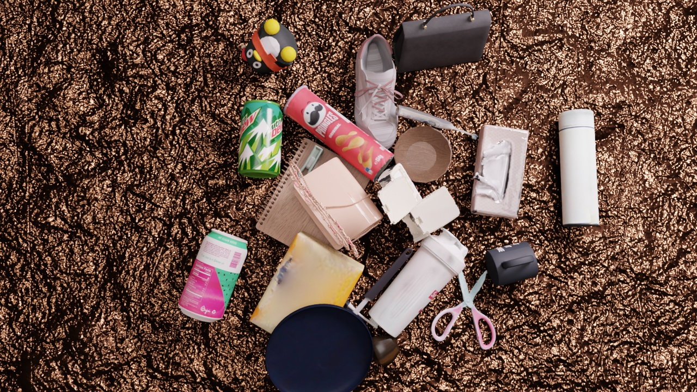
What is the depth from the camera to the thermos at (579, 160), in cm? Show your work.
Opposite edges: (576, 109), (581, 225)
Physical span across the view ≈ 23.1 cm
Span in pixels = √((581 - 576)² + (225 - 109)²) = 116 px
Focal length ≈ 500 px
Depth = focal length × physical span / span in pixels = 500 × 23.1 / 116 = 99.6 cm
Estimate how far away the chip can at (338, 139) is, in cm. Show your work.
Opposite edges: (290, 96), (384, 169)
Physical span across the view ≈ 23.9 cm
Span in pixels = √((384 - 290)² + (169 - 96)²) = 119 px
Depth = focal length × physical span / span in pixels = 500 × 23.9 / 119 = 100.4 cm
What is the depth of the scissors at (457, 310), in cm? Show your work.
Opposite edges: (486, 270), (486, 349)
Physical span across the view ≈ 15.8 cm
Span in pixels = 349 - 270 = 79 px
Depth = focal length × physical span / span in pixels = 500 × 15.8 / 79 = 100.0 cm
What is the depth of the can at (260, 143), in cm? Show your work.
Opposite edges: (263, 100), (259, 178)
Physical span across the view ≈ 15.8 cm
Span in pixels = √((263 - 259)² + (178 - 100)²) = 78 px
Depth = focal length × physical span / span in pixels = 500 × 15.8 / 78 = 101.3 cm
